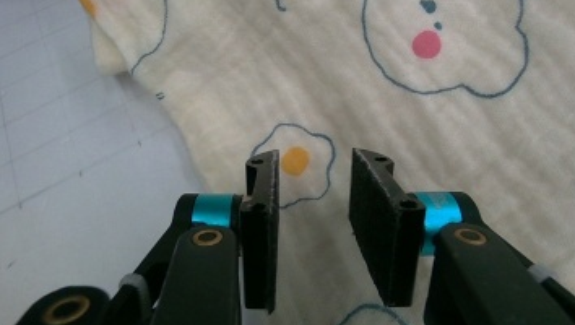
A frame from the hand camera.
Between pixel (525, 137) and pixel (47, 303), the more distant from the lens is pixel (525, 137).
Measured from the camera, the cloth located at (423, 119) sits behind pixel (359, 177) by thirty-two millimetres.
The depth at pixel (8, 77) is one hundred fifty-two millimetres.
